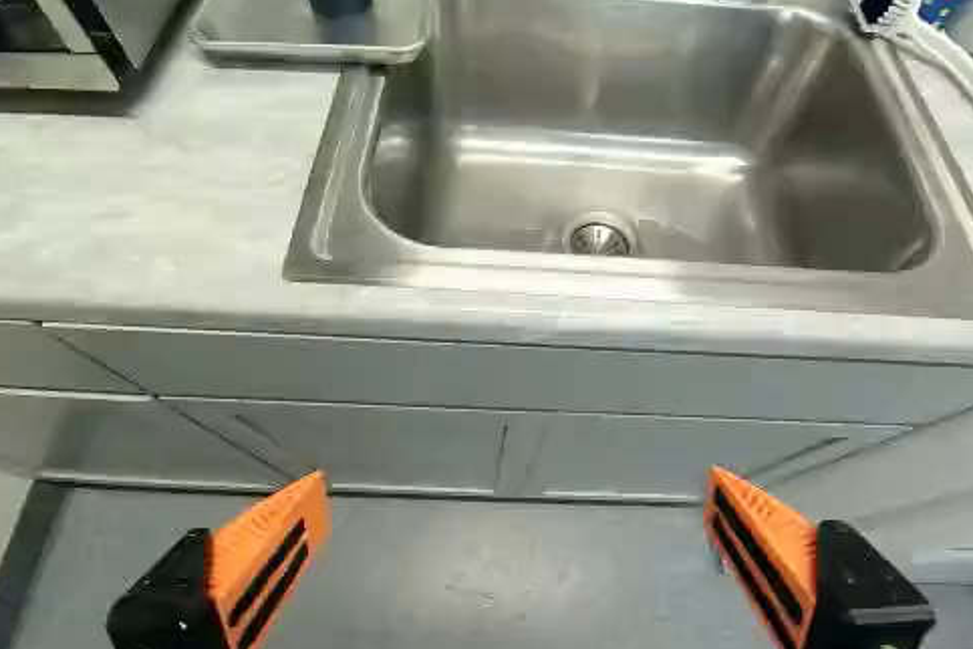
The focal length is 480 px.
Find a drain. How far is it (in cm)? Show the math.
Position in the image: (599, 238)
Edges: (569, 236), (629, 236)
Apparent span = 629 - 569 = 60 px
True span ≈ 8.7 cm
Distance = focal length · true span / apparent span = 480 · 8.7 / 60 = 69.6 cm
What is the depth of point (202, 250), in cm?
38.6
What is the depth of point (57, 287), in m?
0.367
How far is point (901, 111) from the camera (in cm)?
50.7
